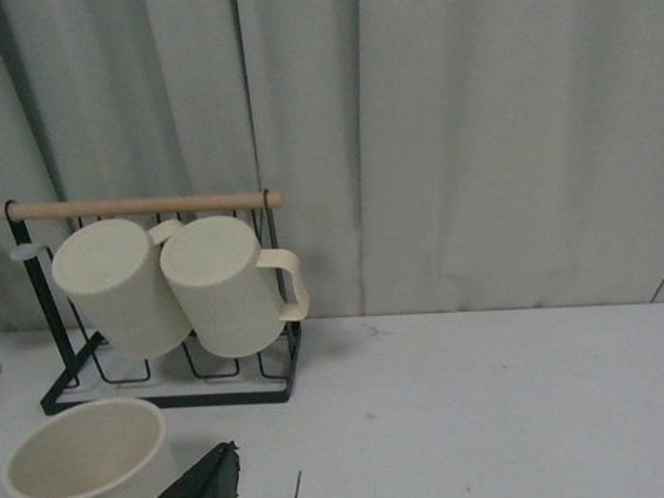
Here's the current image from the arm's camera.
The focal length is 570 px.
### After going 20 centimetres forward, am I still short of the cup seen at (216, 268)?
Yep

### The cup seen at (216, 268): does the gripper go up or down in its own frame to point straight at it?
Shift down.

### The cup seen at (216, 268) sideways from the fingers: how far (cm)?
14 centimetres left, more or less.

